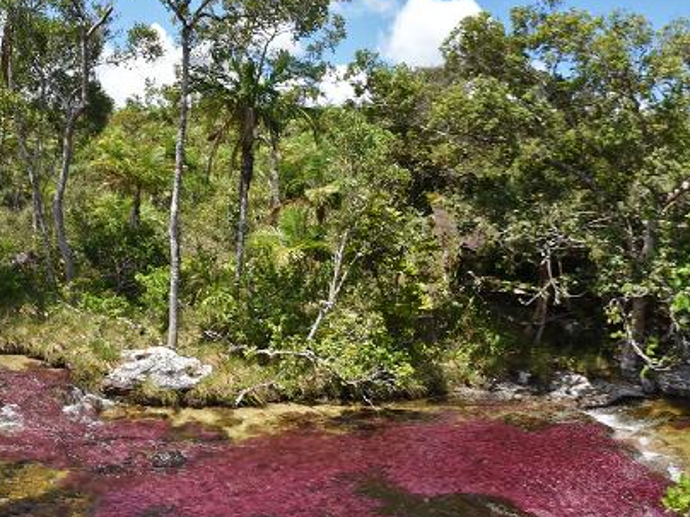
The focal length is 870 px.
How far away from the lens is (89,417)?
59.8 feet

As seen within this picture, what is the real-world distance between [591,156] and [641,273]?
11.0 feet

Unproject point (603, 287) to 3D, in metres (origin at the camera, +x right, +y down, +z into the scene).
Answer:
(6.24, 0.82, 25.09)

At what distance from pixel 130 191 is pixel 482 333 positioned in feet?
51.0

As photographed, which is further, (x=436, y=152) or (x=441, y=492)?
(x=436, y=152)

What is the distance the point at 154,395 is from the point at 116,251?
44.8 feet

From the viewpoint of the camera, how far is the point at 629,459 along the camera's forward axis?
62.9 feet

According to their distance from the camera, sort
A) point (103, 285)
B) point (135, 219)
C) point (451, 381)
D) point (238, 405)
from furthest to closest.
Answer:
point (135, 219), point (103, 285), point (451, 381), point (238, 405)

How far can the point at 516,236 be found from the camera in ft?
84.0

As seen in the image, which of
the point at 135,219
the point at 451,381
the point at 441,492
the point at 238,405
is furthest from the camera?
the point at 135,219

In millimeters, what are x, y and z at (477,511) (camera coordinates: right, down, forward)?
(2018, 4186, 15273)

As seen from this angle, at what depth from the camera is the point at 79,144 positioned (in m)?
45.6

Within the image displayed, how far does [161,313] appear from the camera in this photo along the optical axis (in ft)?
85.8

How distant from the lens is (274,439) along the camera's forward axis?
59.9 ft

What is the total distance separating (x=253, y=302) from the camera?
2517cm

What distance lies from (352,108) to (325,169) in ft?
7.76

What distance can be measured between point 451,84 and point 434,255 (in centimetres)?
570

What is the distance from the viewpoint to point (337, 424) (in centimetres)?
1999

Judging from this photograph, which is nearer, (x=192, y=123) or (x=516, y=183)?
(x=516, y=183)

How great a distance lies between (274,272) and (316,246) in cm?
242

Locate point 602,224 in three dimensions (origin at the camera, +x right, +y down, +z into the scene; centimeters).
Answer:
(646, -84, 2630)

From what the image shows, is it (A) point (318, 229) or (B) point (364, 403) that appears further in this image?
(A) point (318, 229)

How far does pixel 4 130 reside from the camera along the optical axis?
95.0ft
